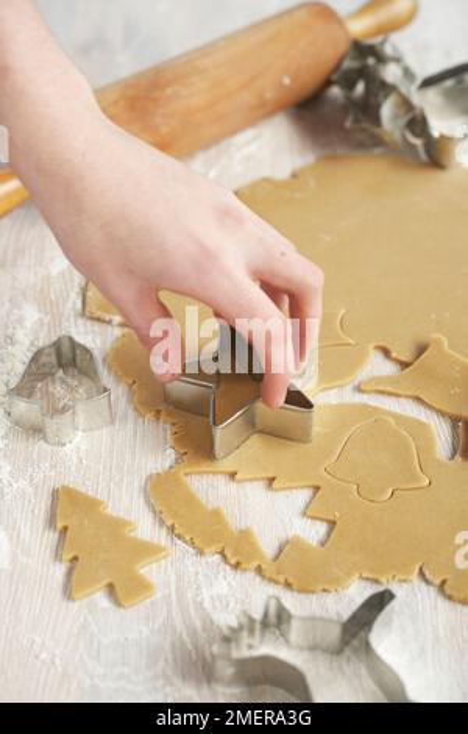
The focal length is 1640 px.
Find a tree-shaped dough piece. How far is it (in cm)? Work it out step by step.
Pixel: (103, 548)
Endpoints: (58, 489), (144, 598)
Span in the image = √((144 − 58)² + (598 − 489)²) = 139 px
Real span ≈ 6.7 cm
Depth = focal length × real span / span in the image = 1640 × 6.7 / 139 = 79.1 cm
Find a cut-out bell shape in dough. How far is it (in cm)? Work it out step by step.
Pixel: (379, 461)
Endpoints: (339, 455), (420, 467)
Span in the image = √((420 − 339)² + (467 − 455)²) = 82 px
Real span ≈ 4.2 cm
Depth = focal length × real span / span in the image = 1640 × 4.2 / 82 = 84.0 cm
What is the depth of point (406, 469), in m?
0.829
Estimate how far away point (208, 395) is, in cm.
85.4
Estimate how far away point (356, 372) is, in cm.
89.2
